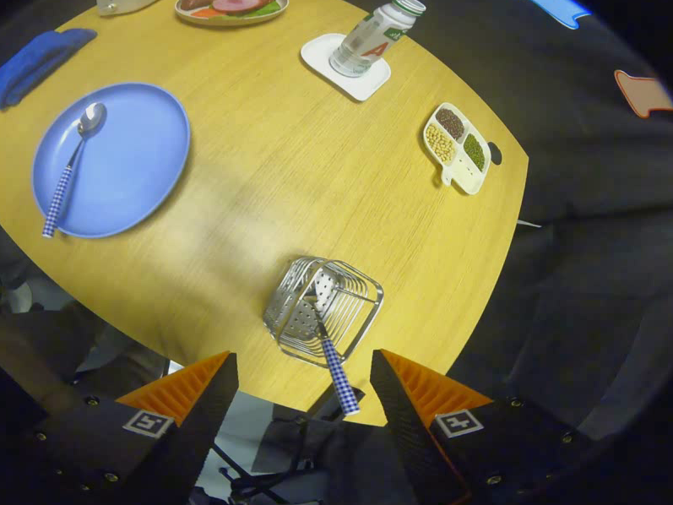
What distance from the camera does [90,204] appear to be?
21.3cm

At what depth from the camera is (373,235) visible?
0.36m

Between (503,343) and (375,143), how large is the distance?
1.887 feet

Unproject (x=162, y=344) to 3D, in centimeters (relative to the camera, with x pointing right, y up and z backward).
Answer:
(-19.4, -12.2, -25.2)

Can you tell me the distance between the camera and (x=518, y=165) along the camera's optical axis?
53.2 cm

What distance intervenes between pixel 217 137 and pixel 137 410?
0.32 metres

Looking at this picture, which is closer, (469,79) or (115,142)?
(115,142)

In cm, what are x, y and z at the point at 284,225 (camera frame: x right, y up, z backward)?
(-5.9, 3.7, -31.6)

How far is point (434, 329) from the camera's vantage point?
0.40m

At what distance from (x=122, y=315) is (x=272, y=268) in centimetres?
19.1

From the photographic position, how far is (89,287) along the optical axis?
0.714ft

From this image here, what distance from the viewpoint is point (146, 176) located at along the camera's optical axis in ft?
0.79

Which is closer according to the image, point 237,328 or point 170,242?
point 170,242

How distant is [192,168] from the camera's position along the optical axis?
0.27 metres

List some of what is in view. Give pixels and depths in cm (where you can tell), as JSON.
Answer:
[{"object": "bench", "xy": [286, 171], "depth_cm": 31.7}, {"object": "white square coaster", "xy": [364, 85], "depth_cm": 35.3}, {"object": "wire cutlery holder", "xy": [323, 308]}, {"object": "single blue plate", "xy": [134, 163], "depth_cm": 23.4}]

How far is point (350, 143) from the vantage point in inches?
13.88

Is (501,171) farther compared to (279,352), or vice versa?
(501,171)

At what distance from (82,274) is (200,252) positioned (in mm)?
154
